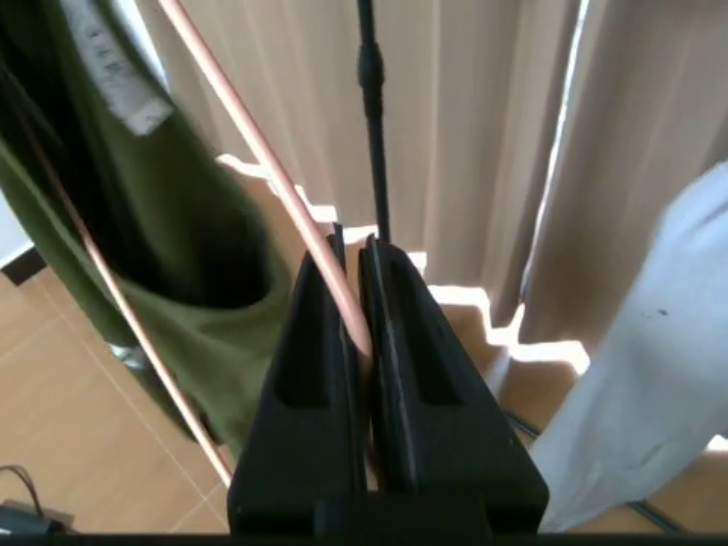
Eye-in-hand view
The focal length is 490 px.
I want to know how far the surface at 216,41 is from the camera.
42.5 in
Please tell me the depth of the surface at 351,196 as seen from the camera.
47.5 in
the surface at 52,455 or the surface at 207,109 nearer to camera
The surface at 52,455
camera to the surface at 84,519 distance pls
43.3 in
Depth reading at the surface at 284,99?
42.3 in
